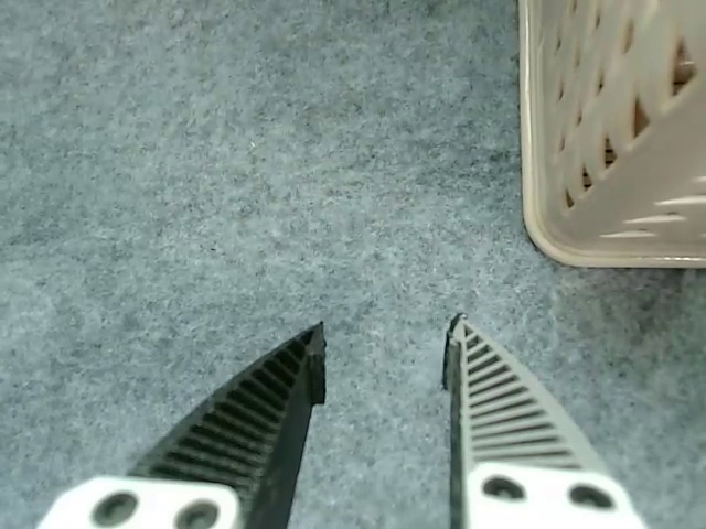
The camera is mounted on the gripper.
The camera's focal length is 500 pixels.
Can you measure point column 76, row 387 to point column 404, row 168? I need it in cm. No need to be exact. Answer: 14 cm
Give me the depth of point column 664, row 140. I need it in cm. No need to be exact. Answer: 9 cm
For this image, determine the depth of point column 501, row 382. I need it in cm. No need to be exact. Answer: 10 cm
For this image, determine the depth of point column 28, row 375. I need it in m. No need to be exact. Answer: 0.19 m
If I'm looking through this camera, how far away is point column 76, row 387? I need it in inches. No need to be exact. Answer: 7 in
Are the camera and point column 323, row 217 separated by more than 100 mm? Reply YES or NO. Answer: YES
